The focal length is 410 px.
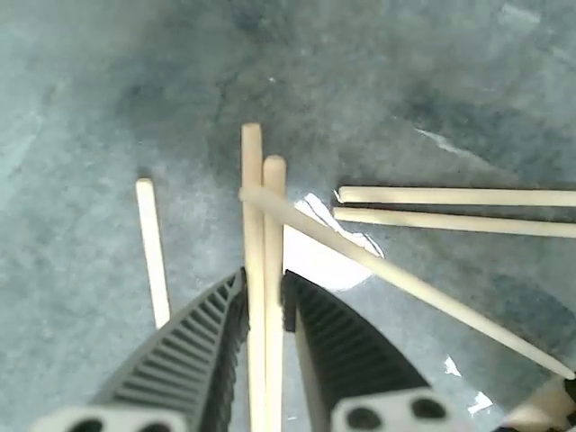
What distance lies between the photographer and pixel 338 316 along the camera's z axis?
0.346ft

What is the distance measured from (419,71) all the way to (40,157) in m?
0.13

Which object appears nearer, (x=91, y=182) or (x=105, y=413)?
(x=105, y=413)

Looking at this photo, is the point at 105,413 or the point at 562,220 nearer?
the point at 105,413

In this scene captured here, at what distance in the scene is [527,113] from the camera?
0.14m

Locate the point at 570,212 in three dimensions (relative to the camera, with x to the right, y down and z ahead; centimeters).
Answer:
(11.1, -0.2, 16.0)

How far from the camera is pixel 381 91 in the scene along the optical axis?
136 millimetres

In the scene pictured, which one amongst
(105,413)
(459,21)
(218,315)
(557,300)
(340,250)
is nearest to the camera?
(105,413)

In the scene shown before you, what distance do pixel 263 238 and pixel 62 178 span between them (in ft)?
0.25

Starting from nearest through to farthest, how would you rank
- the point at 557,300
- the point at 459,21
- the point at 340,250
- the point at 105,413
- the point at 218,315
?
the point at 105,413, the point at 218,315, the point at 459,21, the point at 340,250, the point at 557,300

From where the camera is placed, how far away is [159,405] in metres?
0.08

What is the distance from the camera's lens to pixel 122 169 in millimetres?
145

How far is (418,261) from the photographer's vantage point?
166 millimetres

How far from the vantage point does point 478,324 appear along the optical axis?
18.2cm

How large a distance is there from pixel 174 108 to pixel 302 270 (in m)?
0.08

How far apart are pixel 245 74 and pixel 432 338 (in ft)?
0.46

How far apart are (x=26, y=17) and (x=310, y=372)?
0.13 m

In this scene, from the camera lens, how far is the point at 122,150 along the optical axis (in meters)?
0.14

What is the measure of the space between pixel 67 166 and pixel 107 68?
0.04 metres

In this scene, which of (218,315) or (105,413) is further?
(218,315)

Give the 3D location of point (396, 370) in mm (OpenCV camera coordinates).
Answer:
(23, 32, 85)

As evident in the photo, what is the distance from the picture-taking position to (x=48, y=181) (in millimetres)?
146

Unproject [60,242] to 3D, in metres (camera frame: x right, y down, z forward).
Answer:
(-0.086, 0.010, 0.156)
